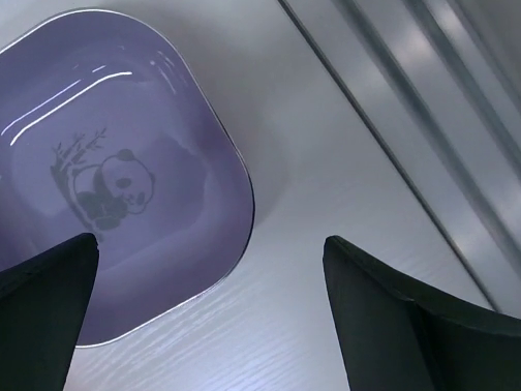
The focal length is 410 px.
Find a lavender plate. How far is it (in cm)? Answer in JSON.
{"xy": [85, 129], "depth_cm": 21.4}
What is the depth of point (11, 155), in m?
0.219
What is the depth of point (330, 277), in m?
0.140
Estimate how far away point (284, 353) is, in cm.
23.0
